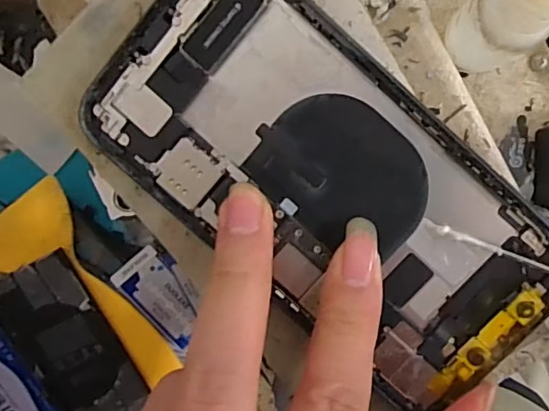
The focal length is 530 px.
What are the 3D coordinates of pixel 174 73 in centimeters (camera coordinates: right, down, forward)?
(-2.9, -3.9, 16.5)

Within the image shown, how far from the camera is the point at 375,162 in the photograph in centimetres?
16.4

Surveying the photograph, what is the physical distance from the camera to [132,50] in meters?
0.17

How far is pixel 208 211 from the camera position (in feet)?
0.56

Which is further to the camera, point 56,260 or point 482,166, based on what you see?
point 56,260

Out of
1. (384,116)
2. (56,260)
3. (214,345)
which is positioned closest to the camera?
(214,345)

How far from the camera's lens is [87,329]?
284 mm

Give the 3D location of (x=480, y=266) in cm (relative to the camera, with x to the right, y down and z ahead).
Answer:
(6.5, 1.9, 16.3)

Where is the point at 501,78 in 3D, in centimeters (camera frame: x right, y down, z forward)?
(12.4, -6.9, 28.5)

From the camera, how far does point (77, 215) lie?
283 mm

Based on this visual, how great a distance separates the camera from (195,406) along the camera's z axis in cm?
13.5

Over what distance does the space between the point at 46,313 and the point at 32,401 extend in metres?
0.06

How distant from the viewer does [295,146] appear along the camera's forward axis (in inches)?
6.56

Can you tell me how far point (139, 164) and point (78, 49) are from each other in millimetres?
40

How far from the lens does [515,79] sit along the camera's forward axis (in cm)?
28.4

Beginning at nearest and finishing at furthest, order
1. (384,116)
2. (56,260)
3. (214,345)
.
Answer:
(214,345), (384,116), (56,260)

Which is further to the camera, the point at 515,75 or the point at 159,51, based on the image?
the point at 515,75

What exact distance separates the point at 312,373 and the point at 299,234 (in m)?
0.04

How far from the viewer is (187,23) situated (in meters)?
0.16

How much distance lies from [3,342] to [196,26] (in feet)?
0.68

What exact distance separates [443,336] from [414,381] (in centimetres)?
1.7

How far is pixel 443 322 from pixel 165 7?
12.8cm
